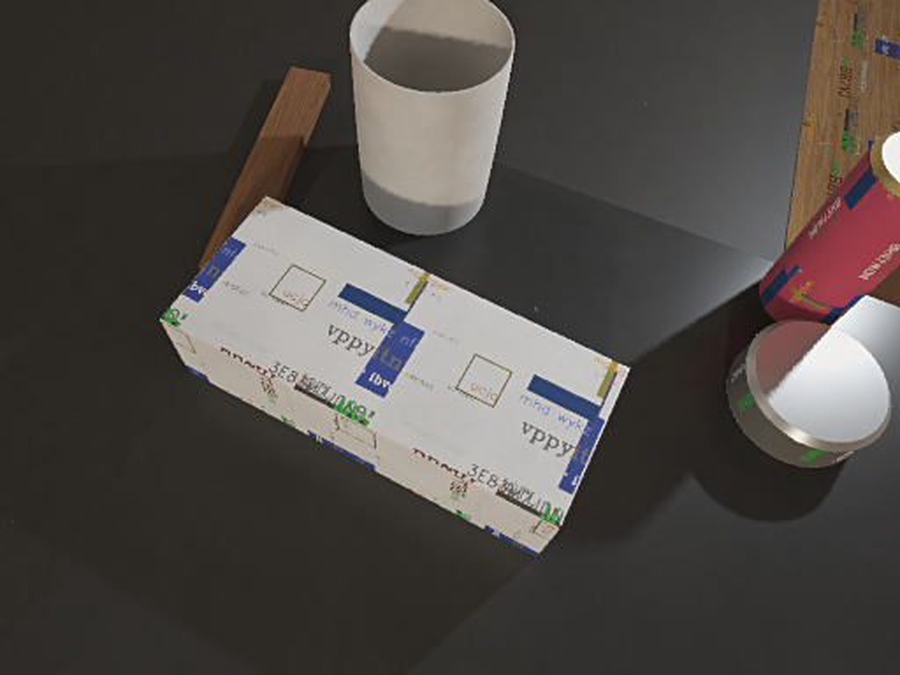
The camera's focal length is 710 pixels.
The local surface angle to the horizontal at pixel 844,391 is 0 deg.
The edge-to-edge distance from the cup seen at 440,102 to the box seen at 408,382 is 0.06 meters.
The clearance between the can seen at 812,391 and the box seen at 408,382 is 0.08 meters.
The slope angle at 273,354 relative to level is 0 deg.
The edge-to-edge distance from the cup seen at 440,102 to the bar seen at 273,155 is 0.05 meters.
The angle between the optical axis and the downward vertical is 29 deg.
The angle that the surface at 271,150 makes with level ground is 0 deg.
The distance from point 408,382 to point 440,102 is 0.15 meters.
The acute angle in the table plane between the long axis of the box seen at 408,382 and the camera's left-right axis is 27 deg.
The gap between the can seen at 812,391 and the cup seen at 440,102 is 0.19 meters.
